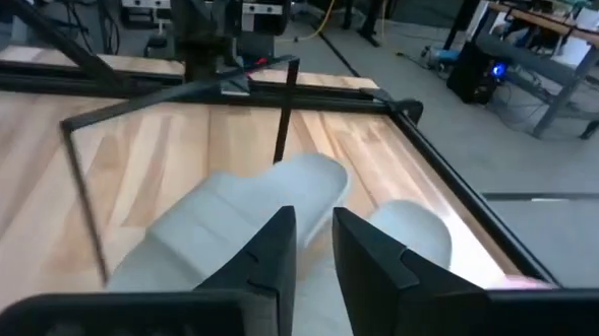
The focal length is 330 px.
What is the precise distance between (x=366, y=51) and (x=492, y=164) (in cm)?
238.6

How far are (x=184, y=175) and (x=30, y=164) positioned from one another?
17.8cm

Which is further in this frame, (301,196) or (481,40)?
(481,40)

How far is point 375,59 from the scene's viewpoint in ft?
13.144

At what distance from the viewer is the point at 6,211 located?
0.323 m

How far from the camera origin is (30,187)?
0.353 m

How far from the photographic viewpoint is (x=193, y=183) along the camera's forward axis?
0.407 m

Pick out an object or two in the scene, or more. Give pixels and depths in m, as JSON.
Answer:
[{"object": "grey slide", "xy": [230, 211], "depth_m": 0.239}]

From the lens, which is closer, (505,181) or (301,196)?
(301,196)

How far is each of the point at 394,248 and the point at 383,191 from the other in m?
0.401

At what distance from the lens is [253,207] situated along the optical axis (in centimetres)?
24.7

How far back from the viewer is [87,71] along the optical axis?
507 mm

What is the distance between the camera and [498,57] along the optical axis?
3.092 m

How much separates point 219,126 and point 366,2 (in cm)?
487.8

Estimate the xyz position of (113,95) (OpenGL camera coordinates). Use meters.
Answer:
(-0.308, 0.119, -0.534)

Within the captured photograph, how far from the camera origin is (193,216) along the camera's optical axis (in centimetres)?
23.4

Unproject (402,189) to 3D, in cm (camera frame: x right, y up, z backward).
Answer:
(14.5, -3.0, -47.5)

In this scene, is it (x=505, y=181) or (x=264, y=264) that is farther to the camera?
(x=505, y=181)
